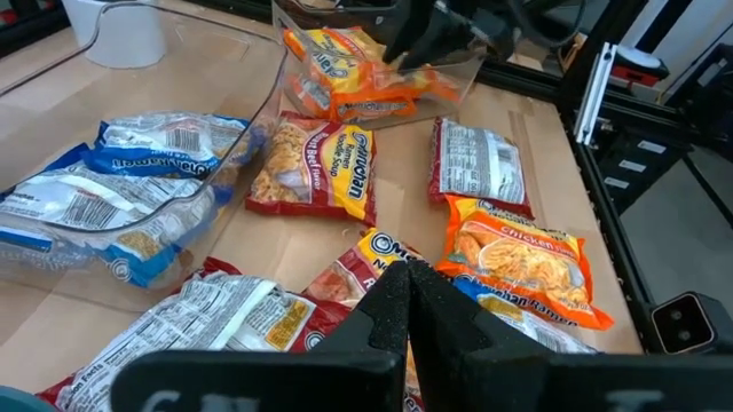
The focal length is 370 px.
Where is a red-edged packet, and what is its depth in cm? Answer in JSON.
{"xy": [477, 165], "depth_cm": 40.7}
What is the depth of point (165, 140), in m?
0.311
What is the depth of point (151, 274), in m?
0.252
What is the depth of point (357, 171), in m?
0.359
